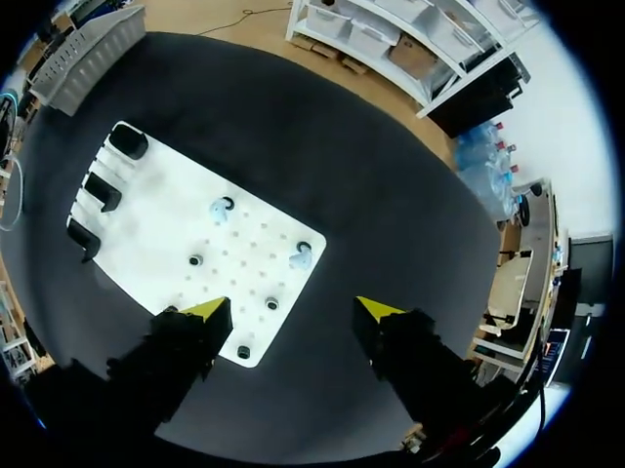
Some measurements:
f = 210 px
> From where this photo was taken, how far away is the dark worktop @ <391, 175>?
roughly 227 mm
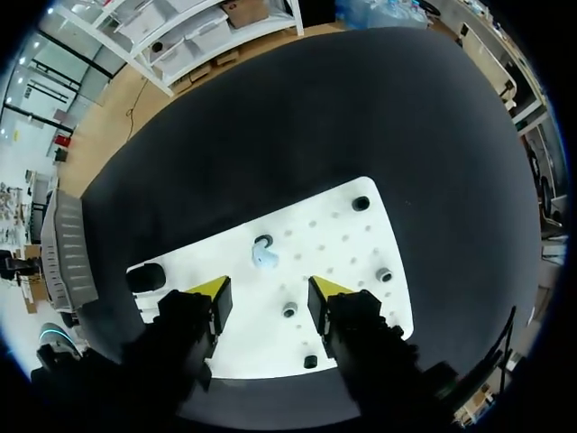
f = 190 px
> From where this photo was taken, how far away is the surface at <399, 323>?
roughly 122 mm
